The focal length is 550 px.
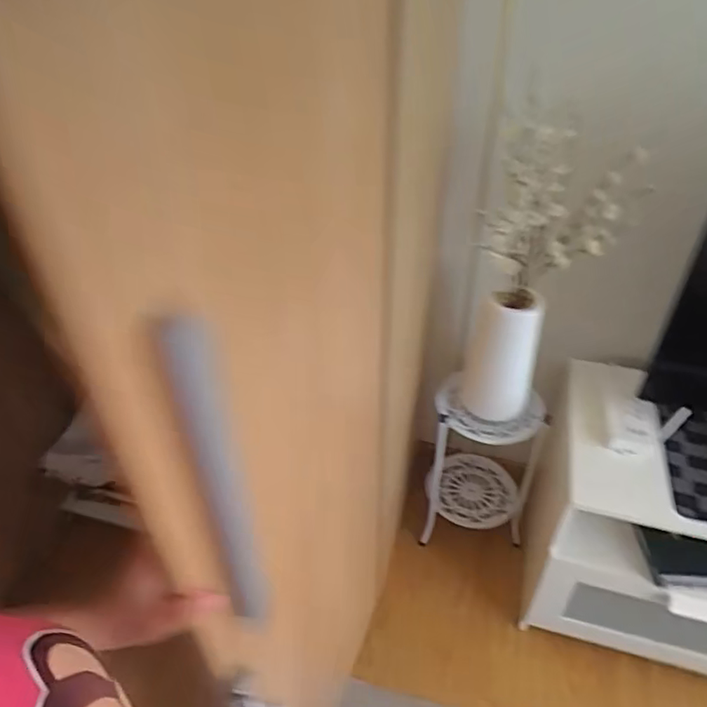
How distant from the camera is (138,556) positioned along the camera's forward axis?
1.377 feet

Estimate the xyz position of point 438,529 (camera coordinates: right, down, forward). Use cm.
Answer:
(20.9, 43.7, 135.2)

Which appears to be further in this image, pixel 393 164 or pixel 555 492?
pixel 555 492

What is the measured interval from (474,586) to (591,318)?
2.213ft

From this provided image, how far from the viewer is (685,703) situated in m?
1.118

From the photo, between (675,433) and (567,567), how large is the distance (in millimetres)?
328

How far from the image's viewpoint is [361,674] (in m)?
1.171

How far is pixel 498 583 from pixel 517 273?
0.732m

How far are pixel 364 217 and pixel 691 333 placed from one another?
5.022 ft

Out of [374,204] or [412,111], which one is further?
[374,204]

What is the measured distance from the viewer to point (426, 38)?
0.295 metres

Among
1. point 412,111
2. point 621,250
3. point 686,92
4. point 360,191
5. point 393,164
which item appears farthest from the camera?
point 686,92

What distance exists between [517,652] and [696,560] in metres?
0.448

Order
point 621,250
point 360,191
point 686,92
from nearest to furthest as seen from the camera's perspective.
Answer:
point 360,191
point 621,250
point 686,92

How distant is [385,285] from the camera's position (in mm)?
769

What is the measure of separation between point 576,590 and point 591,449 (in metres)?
0.310

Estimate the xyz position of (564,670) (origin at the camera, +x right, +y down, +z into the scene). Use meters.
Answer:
(0.456, 0.682, 1.176)

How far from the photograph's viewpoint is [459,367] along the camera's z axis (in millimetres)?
1281

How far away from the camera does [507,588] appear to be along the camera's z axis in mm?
1252

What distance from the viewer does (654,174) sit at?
2.807 ft

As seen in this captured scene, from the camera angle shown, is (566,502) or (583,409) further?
(583,409)

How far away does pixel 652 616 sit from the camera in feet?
3.446

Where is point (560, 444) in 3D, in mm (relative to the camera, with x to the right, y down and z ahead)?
(397, 174, 1045)
